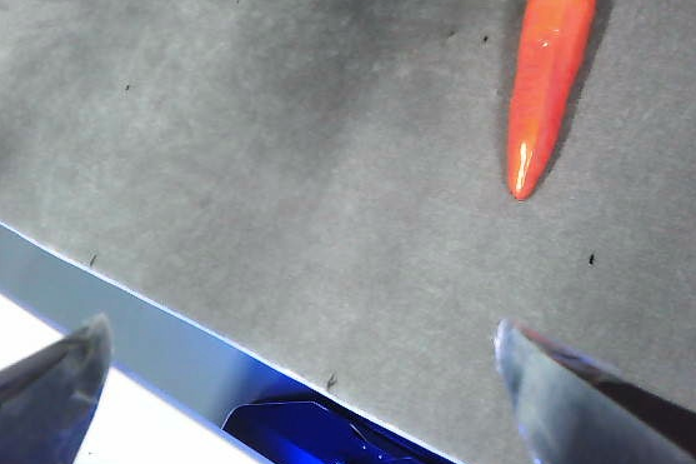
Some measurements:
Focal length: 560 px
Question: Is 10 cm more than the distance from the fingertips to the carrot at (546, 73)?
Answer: No

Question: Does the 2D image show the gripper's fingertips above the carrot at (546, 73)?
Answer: No

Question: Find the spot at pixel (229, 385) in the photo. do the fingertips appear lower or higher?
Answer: Higher

